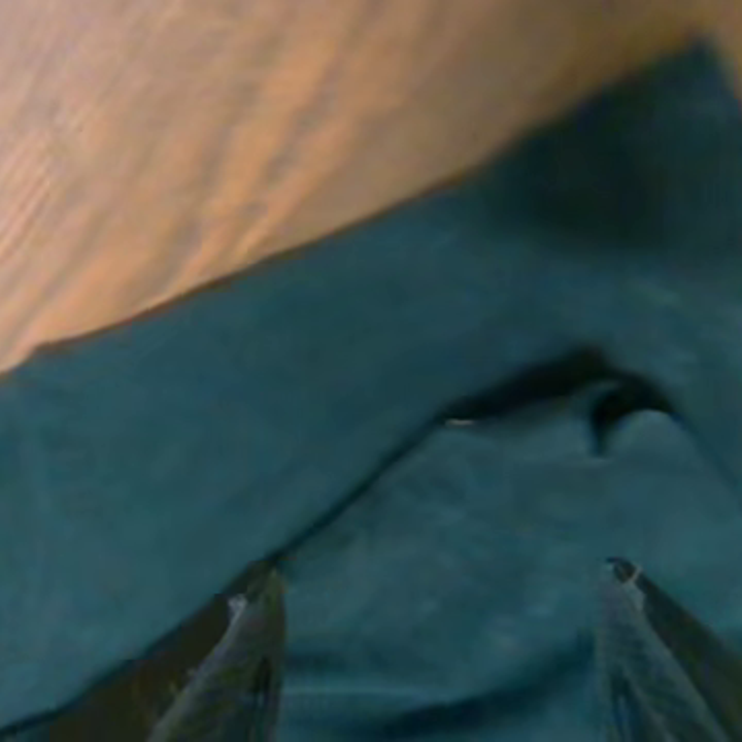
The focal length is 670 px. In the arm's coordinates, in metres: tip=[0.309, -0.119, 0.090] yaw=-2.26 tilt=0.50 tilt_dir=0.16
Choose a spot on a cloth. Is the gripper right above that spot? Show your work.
Cloth: at (501, 392)
Where the gripper would land: (578, 457)
Offset right in the image ~ -0.023 m
Offset up in the image ~ 0.017 m
Image right, in the arm's axes = (cos(yaw), sin(yaw)) = (cos(-2.26), sin(-2.26)) = (-0.636, -0.772)
Image up, in the arm's axes = (-sin(yaw), cos(yaw)) = (0.772, -0.636)
Move = offset right * image right + offset up * image up = -0.023 * (-0.636, -0.772) + 0.017 * (0.772, -0.636) = (0.028, 0.007) m
Goal = tip + move = (0.309, -0.119) + (0.028, 0.007) = (0.337, -0.112) m
Distance to move = sqrt(0.028**2 + 0.007**2) = 0.029 m
Lined up (within 0.02 m)? 0.029 >= 0.02, so no
